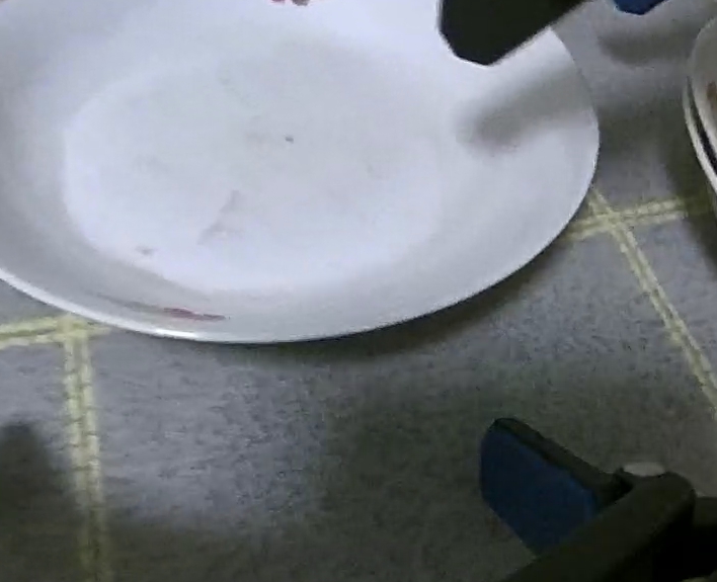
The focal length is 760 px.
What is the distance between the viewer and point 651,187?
0.220m

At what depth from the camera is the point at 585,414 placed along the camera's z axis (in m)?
0.168

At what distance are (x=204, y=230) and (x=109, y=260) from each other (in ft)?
0.083

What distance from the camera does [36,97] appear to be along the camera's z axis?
0.204m

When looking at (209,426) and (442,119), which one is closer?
(209,426)

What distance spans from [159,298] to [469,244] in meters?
0.074

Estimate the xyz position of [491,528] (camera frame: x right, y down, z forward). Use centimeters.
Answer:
(2.8, 4.9, 14.9)

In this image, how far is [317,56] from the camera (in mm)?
241

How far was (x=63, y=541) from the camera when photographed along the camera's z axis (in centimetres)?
13.8

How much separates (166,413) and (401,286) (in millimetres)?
59

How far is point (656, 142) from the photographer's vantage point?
235 millimetres

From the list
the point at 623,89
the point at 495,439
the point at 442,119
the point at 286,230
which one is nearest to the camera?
the point at 495,439

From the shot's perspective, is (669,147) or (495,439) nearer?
(495,439)

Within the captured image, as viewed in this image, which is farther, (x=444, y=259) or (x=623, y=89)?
(x=623, y=89)

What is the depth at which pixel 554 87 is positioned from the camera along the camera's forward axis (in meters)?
0.202

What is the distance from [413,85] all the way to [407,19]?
0.026 m

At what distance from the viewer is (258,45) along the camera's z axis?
242 mm

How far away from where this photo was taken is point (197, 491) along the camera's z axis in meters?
0.148

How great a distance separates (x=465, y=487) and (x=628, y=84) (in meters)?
0.169

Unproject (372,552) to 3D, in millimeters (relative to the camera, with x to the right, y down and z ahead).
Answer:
(4, 52, 144)

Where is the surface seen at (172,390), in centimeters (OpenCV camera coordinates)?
(-4.0, 2.2, 16.3)

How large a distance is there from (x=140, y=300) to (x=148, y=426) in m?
0.029

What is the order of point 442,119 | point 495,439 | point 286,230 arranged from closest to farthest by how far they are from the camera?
point 495,439 → point 286,230 → point 442,119
